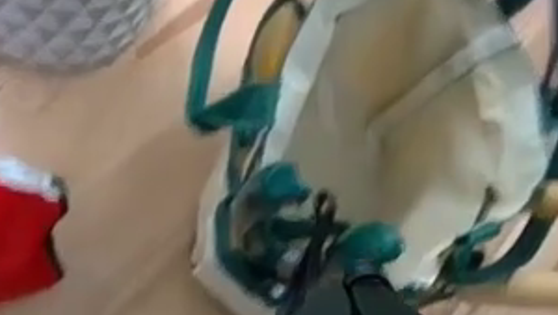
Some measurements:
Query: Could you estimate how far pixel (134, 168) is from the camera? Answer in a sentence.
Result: Looking through the camera, pixel (134, 168) is about 36.7 centimeters away.
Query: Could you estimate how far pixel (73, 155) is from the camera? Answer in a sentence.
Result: Looking through the camera, pixel (73, 155) is about 35.7 centimeters away.
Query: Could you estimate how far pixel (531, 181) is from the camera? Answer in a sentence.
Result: Looking through the camera, pixel (531, 181) is about 28.7 centimeters away.
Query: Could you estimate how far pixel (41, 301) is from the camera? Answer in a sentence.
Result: Looking through the camera, pixel (41, 301) is about 32.0 centimeters away.
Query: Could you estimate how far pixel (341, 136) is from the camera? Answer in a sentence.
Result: Looking through the camera, pixel (341, 136) is about 42.3 centimeters away.
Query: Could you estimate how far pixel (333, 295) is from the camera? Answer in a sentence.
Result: Looking through the camera, pixel (333, 295) is about 9.5 centimeters away.
